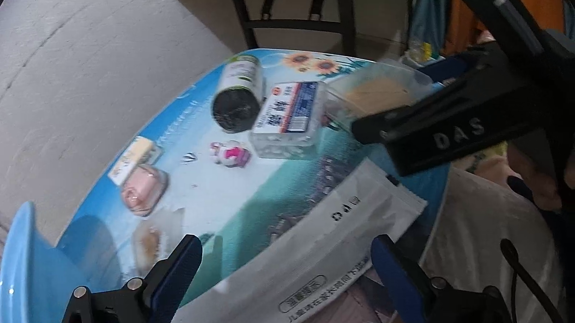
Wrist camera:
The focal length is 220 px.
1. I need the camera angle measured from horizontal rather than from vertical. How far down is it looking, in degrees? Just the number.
49
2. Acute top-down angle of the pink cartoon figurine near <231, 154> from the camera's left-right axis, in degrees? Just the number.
33
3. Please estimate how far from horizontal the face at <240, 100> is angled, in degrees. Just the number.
84
